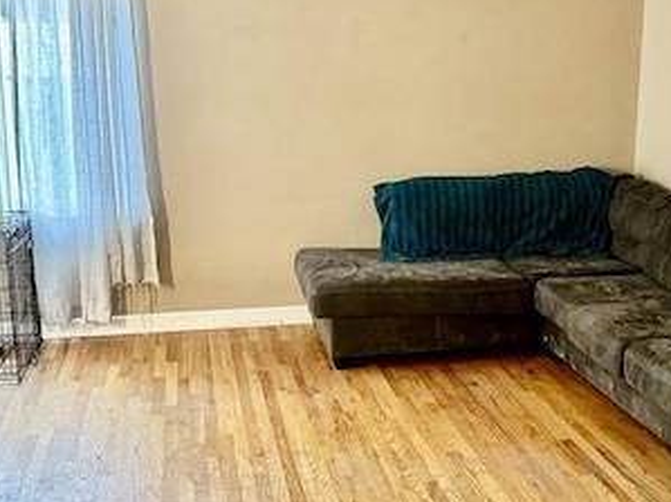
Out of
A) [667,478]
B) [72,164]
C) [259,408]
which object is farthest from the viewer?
[72,164]

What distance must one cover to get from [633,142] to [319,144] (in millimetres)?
1788

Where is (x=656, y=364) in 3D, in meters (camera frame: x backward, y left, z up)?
(-3.48, -1.15, -0.41)

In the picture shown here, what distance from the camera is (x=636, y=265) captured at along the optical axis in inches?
192

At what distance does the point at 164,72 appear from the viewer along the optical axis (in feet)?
16.8

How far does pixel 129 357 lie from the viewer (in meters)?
4.99

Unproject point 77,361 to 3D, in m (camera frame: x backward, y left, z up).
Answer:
(-4.94, 1.22, -0.53)

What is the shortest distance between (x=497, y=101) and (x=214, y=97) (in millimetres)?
1493

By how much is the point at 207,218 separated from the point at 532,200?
5.57 feet

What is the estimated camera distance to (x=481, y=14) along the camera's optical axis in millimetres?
5265

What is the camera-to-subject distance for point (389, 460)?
3.70 metres

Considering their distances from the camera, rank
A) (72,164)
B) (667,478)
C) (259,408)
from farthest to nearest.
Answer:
(72,164), (259,408), (667,478)

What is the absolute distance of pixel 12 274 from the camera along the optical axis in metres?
5.01

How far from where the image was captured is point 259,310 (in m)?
5.44

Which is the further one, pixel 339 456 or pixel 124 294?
pixel 124 294

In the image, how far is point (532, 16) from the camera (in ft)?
17.4

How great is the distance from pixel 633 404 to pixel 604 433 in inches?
8.1

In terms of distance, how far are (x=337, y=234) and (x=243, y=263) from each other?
0.52 metres

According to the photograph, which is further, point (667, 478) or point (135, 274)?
point (135, 274)

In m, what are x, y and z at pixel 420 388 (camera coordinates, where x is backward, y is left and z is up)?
(-4.47, -0.38, -0.62)

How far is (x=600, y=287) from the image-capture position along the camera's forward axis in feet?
14.7

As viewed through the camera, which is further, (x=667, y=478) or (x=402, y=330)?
(x=402, y=330)

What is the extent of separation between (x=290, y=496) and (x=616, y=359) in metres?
1.33
